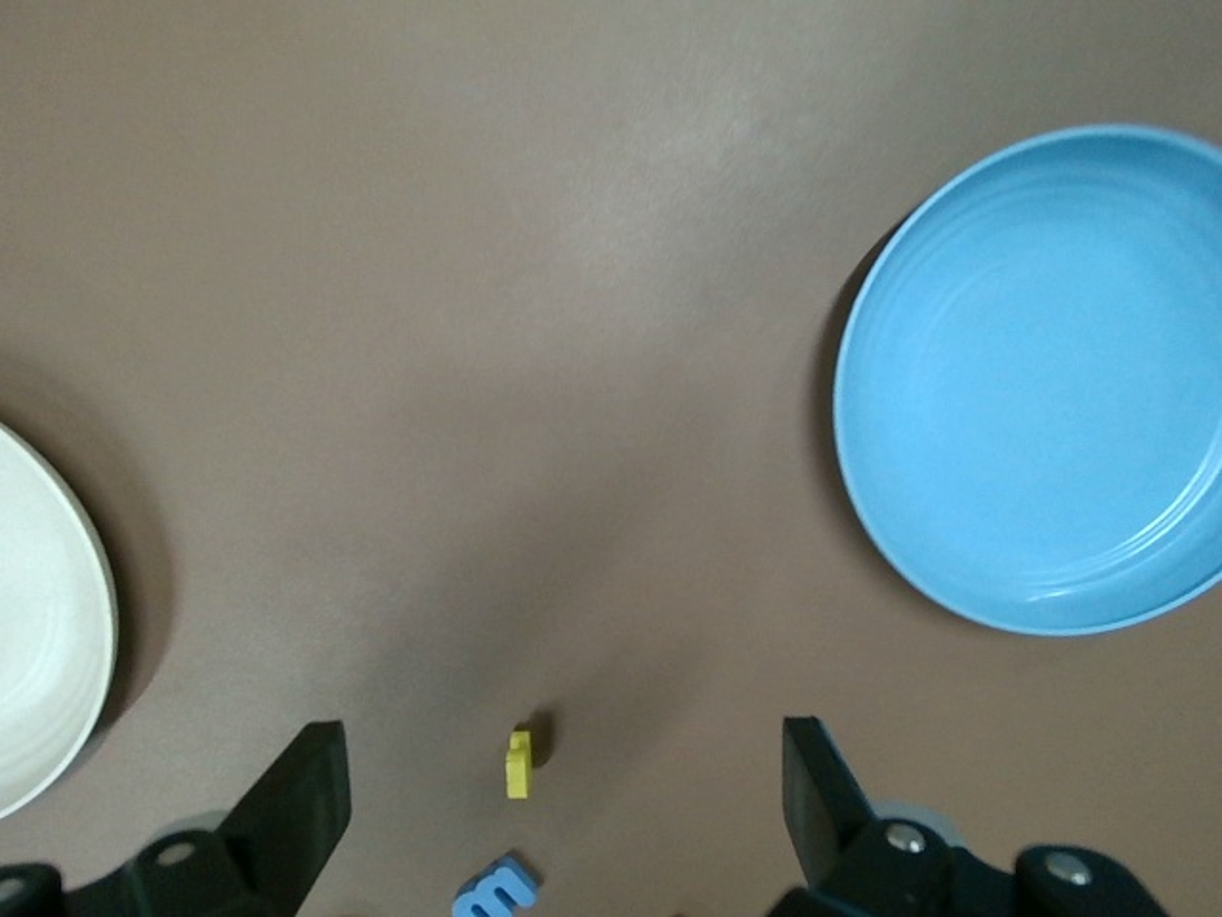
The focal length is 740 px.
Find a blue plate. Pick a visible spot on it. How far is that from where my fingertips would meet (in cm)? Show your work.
Where the fingertips would meet: at (566, 730), depth: about 16.4 cm
Blue plate: at (1039, 373), depth: about 30.6 cm
Forward = object depth - fingertip depth = 30.6 - 16.4 = 14.2 cm
Right of the fingertips: about 18.8 cm
Down from the fingertips: about -9.7 cm
Distance = sqrt(forward^2 + right^2 + down^2) = sqrt(14.2^2 + 18.8^2 + (-9.7)^2) = 25.5 cm
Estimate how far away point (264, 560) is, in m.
0.315
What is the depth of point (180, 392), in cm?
30.3
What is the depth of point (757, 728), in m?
0.332
